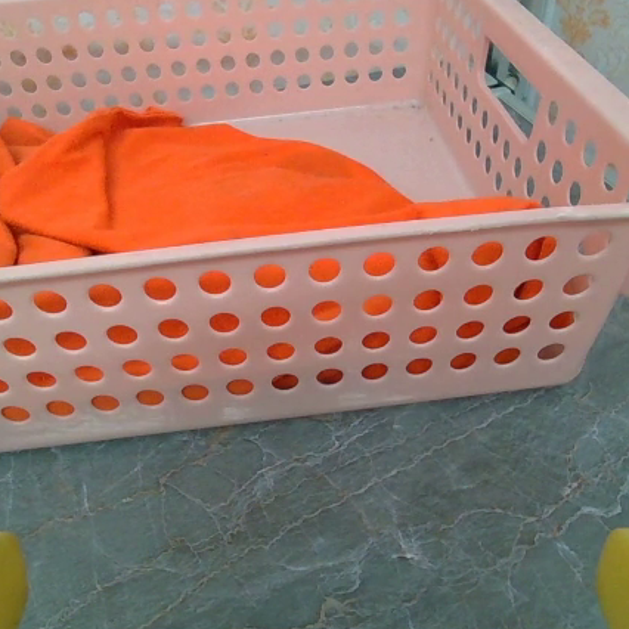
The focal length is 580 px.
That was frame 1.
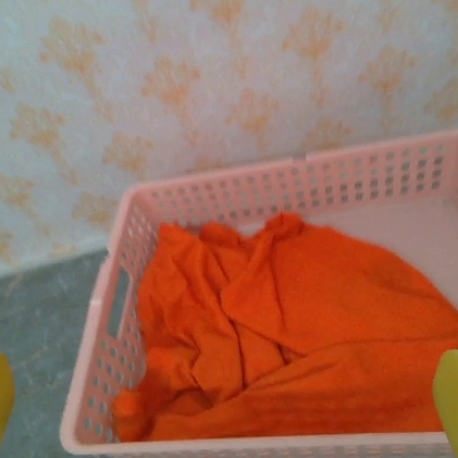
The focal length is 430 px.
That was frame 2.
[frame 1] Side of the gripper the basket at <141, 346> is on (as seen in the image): left
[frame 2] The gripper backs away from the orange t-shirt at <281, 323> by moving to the left.
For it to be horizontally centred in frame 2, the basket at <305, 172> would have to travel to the left.
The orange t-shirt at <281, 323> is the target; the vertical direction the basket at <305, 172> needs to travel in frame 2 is down.
